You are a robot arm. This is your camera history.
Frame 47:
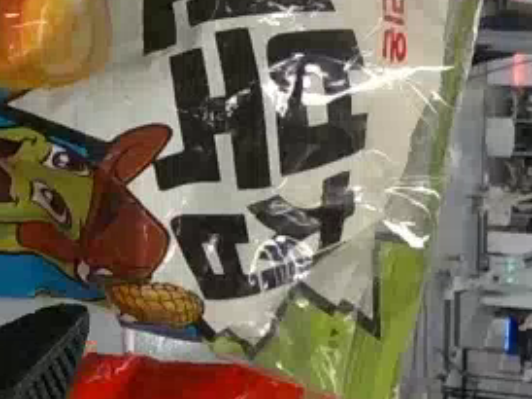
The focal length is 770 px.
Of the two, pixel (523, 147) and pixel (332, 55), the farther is pixel (523, 147).
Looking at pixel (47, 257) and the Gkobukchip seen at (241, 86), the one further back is pixel (47, 257).
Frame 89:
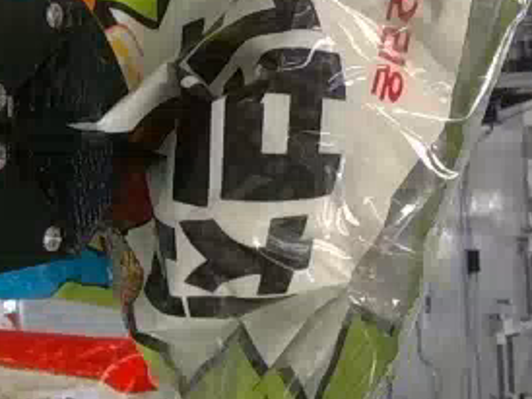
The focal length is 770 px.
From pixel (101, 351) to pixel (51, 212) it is 19.4 cm.
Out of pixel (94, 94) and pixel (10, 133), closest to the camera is pixel (10, 133).
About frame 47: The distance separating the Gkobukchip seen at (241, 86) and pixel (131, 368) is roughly 11.5 cm.
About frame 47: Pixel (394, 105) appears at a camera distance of 20.5 cm.
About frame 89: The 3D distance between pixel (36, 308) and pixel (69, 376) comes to 3.6 cm.
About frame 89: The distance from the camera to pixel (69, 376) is 32.4 cm.
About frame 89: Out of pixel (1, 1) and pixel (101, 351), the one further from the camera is pixel (101, 351).
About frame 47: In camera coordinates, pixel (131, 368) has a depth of 26.6 cm.
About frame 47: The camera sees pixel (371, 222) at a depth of 22.0 cm.
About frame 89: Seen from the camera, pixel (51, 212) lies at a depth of 15.4 cm.
